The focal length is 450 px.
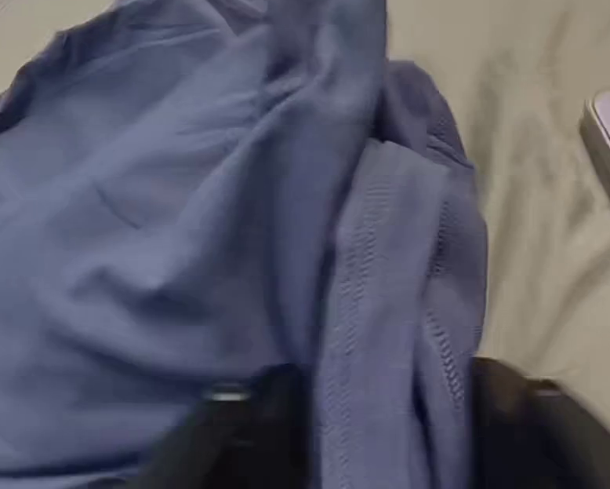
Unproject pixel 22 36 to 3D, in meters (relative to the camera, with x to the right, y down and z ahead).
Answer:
(-0.306, -0.197, 0.377)

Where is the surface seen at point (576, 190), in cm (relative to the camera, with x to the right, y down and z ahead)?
(7.7, -1.4, 11.0)

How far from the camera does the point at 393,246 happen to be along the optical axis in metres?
0.101

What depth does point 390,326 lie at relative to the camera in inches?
3.72

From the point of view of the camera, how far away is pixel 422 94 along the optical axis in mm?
129

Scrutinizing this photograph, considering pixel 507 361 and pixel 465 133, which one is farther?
pixel 465 133

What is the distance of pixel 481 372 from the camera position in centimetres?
9.1

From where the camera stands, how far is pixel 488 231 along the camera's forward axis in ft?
0.365

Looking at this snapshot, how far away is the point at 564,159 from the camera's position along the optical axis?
117 mm

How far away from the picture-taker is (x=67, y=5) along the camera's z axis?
37.9 cm

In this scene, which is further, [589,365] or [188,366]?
[188,366]

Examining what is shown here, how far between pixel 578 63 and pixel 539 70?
1.6cm

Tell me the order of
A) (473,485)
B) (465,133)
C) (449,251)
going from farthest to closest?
(465,133), (449,251), (473,485)

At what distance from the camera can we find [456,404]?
0.290ft

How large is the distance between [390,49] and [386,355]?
0.427 feet

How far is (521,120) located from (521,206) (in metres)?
0.035

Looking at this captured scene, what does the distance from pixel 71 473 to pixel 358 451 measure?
0.089m

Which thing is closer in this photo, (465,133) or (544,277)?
(544,277)

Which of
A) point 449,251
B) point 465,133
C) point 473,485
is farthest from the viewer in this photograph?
point 465,133

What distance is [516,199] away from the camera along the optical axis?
11.6 centimetres

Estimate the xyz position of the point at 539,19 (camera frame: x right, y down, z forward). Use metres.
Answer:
(0.097, -0.094, 0.153)

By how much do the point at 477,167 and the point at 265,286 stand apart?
71 millimetres

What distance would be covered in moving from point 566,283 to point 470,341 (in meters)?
0.030
